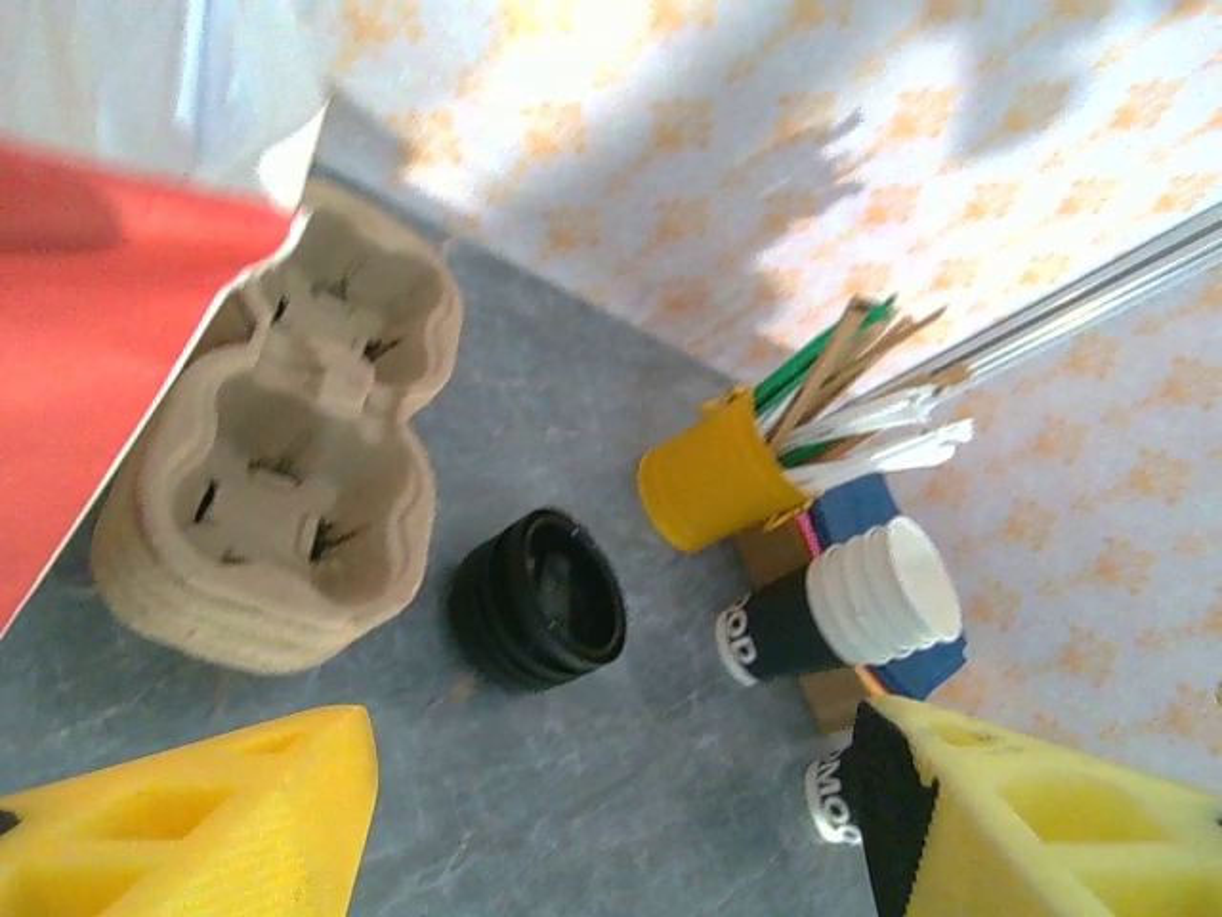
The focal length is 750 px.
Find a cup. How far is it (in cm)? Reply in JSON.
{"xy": [875, 600], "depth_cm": 48.5}
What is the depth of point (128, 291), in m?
0.116
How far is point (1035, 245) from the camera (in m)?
0.733
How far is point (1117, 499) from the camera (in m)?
0.736
